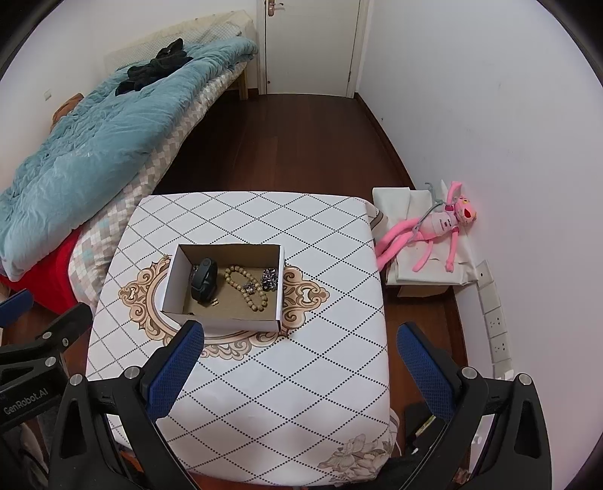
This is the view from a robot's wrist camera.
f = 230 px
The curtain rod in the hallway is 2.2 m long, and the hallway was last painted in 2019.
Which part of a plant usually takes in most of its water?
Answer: The roots
how far away is the black wristband seen at (203, 279) from the camera in this shot
Answer in a sentence.
Answer: The black wristband seen at (203, 279) lies at roughly 33.4 centimetres from the camera.
Measure the straight-line distance from the open white cardboard box seen at (222, 320) to the pink plush toy seen at (433, 230). Answer in a sentence.
Answer: Measured point to point, the open white cardboard box seen at (222, 320) and the pink plush toy seen at (433, 230) are 74.5 centimetres apart.
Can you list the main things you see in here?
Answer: Bed, covered table, open box, plush toy, door
Work out whether the pink plush toy seen at (433, 230) or the patterned table seen at (320, 358) is the more distant one. Answer in a sentence.
Answer: Between the patterned table seen at (320, 358) and the pink plush toy seen at (433, 230), the one that lies farther from the camera is the pink plush toy.
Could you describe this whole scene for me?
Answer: This is a bedroom with a dark wooden floor, white walls and a bed along the left side. In front is a table with a patterned cloth, holding an open box with a few accessories inside. A pink plush toy lies to the right of the table, and two gripper arms reach in from the bottom.
Let me check the distance from the patterned table seen at (320, 358) to the spot at (372, 75). Answer in a sentence.
Answer: The distance separating the patterned table seen at (320, 358) and the spot at (372, 75) is roughly 199.0 centimetres.
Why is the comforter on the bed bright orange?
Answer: It isn't orange; it's light blue.
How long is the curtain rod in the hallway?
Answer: The curtain rod in the hallway is 2.2 m long.
